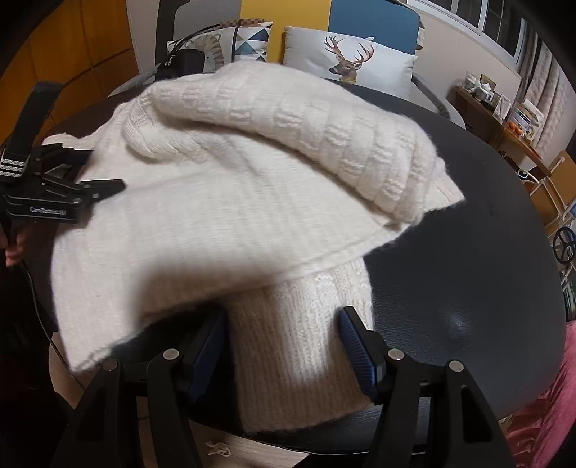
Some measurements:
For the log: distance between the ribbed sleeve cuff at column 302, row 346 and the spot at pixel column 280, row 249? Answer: The spot at pixel column 280, row 249 lies at a distance from the ribbed sleeve cuff at column 302, row 346 of about 2.1 in.
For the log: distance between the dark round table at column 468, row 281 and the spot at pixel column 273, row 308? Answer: The spot at pixel column 273, row 308 lies at a distance from the dark round table at column 468, row 281 of about 7.0 in.
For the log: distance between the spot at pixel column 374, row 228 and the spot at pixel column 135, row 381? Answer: The spot at pixel column 135, row 381 lies at a distance from the spot at pixel column 374, row 228 of about 6.2 in.
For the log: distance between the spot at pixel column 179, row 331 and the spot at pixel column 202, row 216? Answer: The spot at pixel column 202, row 216 lies at a distance from the spot at pixel column 179, row 331 of about 2.8 in.
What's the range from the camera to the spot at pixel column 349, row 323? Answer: In camera coordinates, the spot at pixel column 349, row 323 has a depth of 3.9 in.
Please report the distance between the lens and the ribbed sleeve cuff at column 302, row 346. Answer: Seen from the camera, the ribbed sleeve cuff at column 302, row 346 lies at a depth of 4.3 in.
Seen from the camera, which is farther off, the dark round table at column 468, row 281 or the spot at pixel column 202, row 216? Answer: Comparing how far the dark round table at column 468, row 281 and the spot at pixel column 202, row 216 are from the camera, the farther is the dark round table at column 468, row 281.
